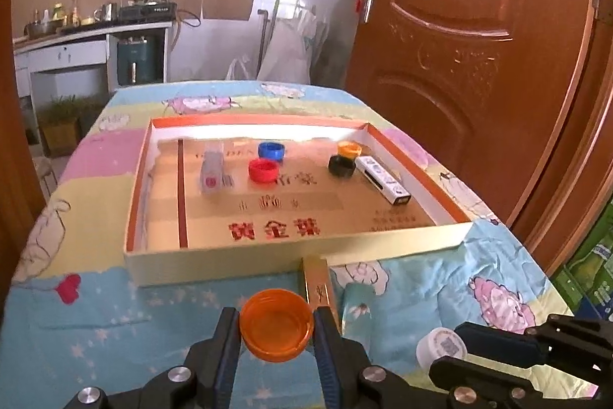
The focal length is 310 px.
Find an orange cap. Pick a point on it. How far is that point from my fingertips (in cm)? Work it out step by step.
Where the fingertips would meet: pixel (277, 316), depth ≈ 13.1 cm
Orange cap: pixel (276, 321), depth ≈ 12.5 cm
Ahead = object depth − fingertip depth = 12.5 − 13.1 = -0.6 cm
Right of the fingertips ≈ 0.0 cm
Down from the fingertips ≈ 0.1 cm
Distance = √(ahead² + right² + down²) = √((-0.6)² + 0.0² + 0.1²) = 0.6 cm
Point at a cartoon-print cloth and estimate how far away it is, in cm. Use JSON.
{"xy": [78, 325], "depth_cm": 15.8}
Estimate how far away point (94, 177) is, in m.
0.273
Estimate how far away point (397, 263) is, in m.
0.244
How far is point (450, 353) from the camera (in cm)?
13.6
